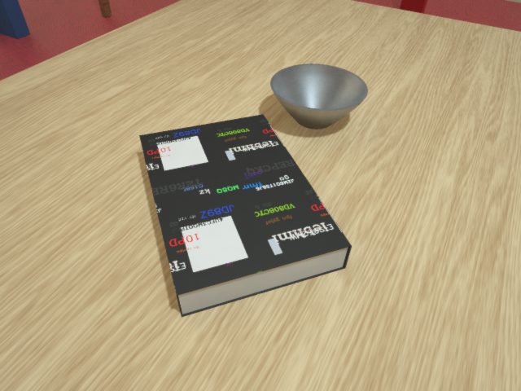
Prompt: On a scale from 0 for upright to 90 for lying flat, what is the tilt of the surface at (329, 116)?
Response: 33°

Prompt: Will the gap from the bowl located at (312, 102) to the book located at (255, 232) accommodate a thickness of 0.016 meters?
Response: yes

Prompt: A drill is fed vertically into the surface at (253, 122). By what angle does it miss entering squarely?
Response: 0°

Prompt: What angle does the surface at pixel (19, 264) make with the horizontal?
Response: 0°

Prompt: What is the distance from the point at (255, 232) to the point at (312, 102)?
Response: 0.305 meters

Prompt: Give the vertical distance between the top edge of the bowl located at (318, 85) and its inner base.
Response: 0.053 meters

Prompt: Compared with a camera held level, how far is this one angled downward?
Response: 43°

